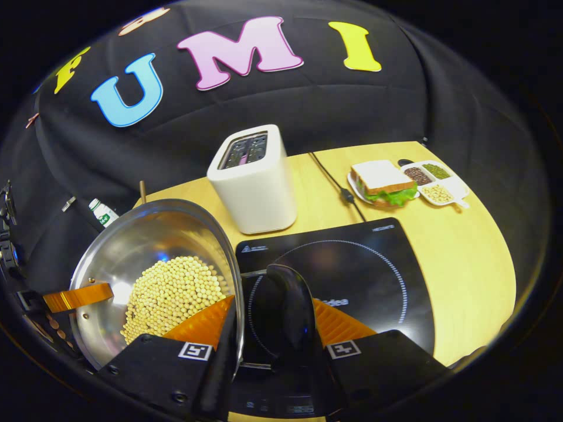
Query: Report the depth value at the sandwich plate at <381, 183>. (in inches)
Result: 13.4 in.
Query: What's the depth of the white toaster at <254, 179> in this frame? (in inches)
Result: 11.0 in.
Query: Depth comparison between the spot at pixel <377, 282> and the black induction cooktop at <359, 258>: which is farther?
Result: The black induction cooktop at <359, 258>.
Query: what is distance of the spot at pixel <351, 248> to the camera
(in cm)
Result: 24.8 cm.
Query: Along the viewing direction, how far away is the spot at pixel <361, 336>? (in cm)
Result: 6.6 cm.
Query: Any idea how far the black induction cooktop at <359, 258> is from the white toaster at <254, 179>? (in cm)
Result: 19.9 cm.
